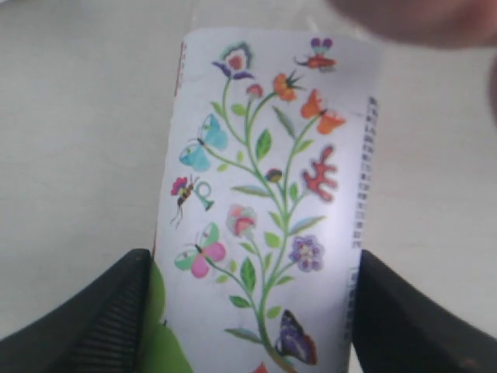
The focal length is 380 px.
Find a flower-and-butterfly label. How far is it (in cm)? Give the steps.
Pixel: (268, 195)
Edge pixels: (160, 194), (362, 218)
Span in the image = √((362 − 160)² + (218 − 194)²) = 203 px
True span ≈ 5.1 cm
Depth = focal length × true span ÷ span in the image = 380 × 5.1 ÷ 203 = 9.5 cm
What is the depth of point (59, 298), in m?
0.17
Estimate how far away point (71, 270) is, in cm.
16.6
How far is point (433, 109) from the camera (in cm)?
15.2
